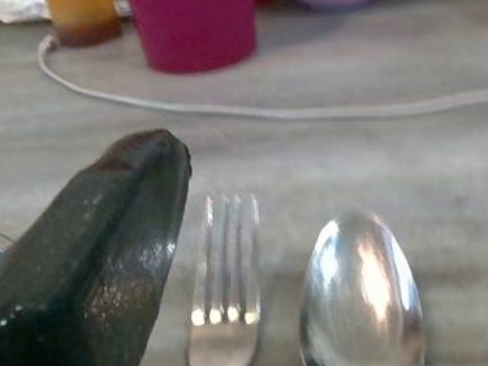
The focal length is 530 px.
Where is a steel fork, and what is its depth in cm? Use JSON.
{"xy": [224, 314], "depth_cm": 18.3}
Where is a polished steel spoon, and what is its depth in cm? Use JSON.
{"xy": [361, 311], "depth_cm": 16.5}
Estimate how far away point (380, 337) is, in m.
0.161
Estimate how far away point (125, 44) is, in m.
0.431
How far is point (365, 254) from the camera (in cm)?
18.2
